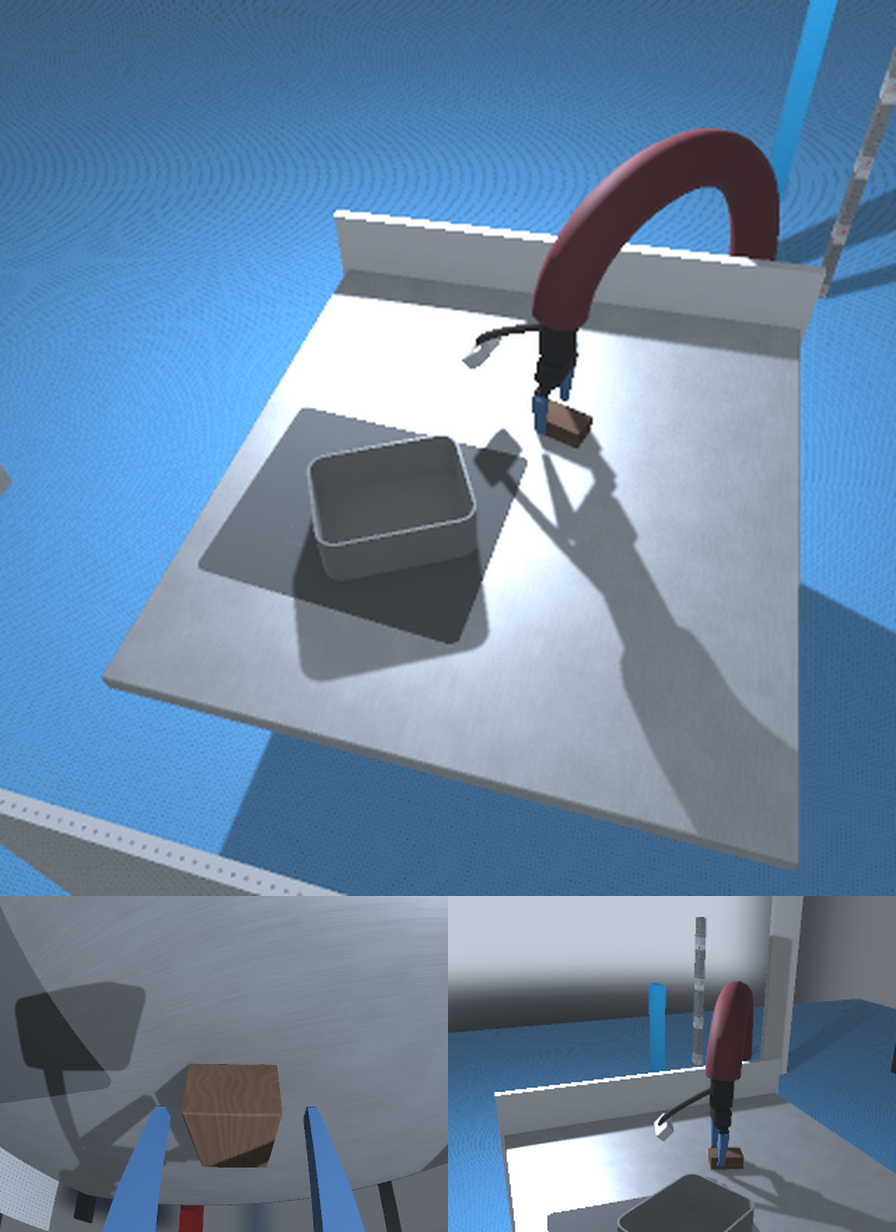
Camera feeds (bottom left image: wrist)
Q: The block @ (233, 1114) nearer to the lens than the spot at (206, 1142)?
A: Yes.
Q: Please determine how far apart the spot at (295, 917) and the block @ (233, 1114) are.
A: The estimated distance from the block @ (233, 1114) to the spot at (295, 917) is 87 mm.
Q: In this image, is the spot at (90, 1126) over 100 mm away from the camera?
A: Yes.
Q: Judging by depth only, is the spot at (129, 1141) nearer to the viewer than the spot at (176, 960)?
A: No.
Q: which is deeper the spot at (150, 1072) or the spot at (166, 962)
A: Comparing the spot at (150, 1072) with the spot at (166, 962), the object at greater depth is the spot at (150, 1072).
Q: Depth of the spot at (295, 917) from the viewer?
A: The z-distance from the camera to the spot at (295, 917) is 76 mm.
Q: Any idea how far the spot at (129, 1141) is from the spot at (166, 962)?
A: The distance separating the spot at (129, 1141) and the spot at (166, 962) is roughly 191 mm.
